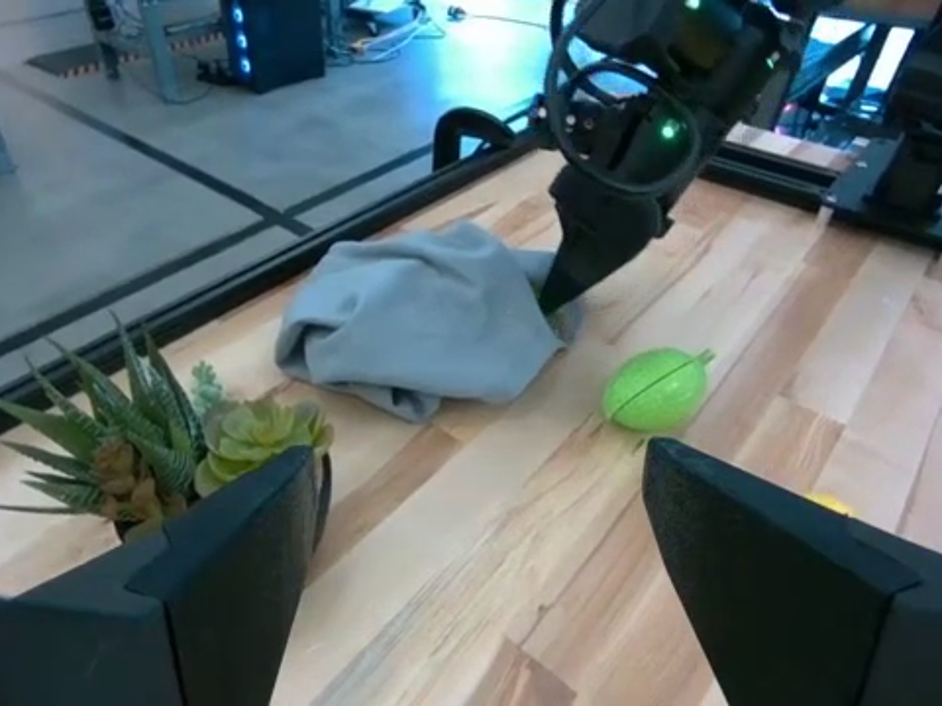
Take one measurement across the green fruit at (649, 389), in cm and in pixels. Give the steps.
Actual size ≈ 5.8 cm
Edge pixels: (607, 387), (705, 393)
Size in the image = √((705 - 607)² + (393 - 387)²) = 98 px
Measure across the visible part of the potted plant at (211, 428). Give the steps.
Actual size ≈ 12.7 cm
Edge pixels: (40, 432), (329, 426)
Size in the image = √((329 - 40)² + (432 - 426)²) = 289 px
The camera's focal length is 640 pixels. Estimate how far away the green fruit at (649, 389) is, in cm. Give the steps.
Depth = focal length · actual size / size in the image = 640 · 5.8 / 98 = 37.9 cm
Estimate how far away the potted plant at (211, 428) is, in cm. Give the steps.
Depth = focal length · actual size / size in the image = 640 · 12.7 / 289 = 28.1 cm
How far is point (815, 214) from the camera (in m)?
0.638
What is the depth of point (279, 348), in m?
0.436
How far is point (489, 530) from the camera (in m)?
0.355
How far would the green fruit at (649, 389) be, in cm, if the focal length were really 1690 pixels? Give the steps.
Depth = focal length · actual size / size in the image = 1690 · 5.8 / 98 = 100.0 cm
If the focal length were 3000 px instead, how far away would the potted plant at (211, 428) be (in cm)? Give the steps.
Depth = focal length · actual size / size in the image = 3000 · 12.7 / 289 = 131.8 cm
